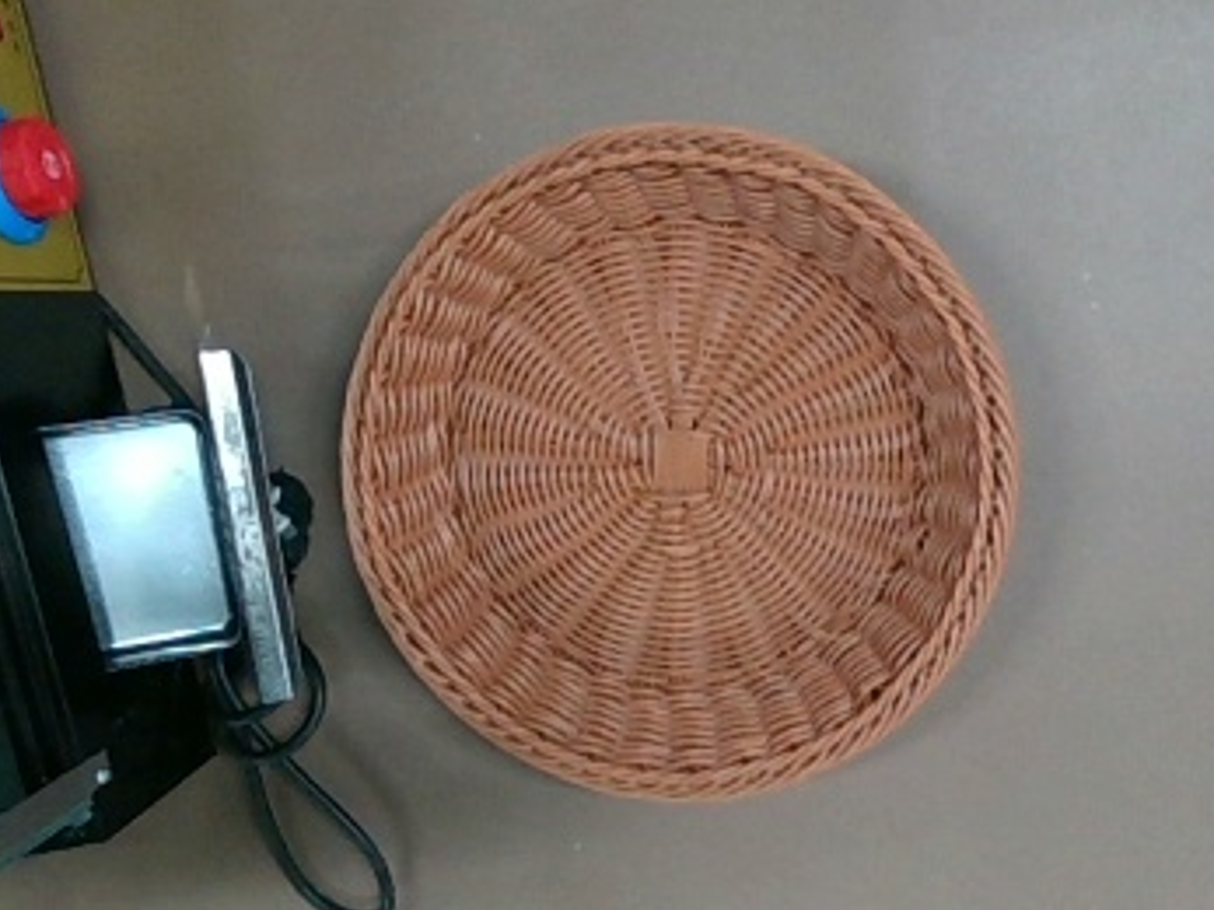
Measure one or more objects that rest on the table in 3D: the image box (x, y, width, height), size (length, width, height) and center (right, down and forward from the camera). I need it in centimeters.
- round wicker basket: [343, 126, 675, 672]; [28.2, 28.1, 5.9]; [3.3, 0.6, 60.9] cm

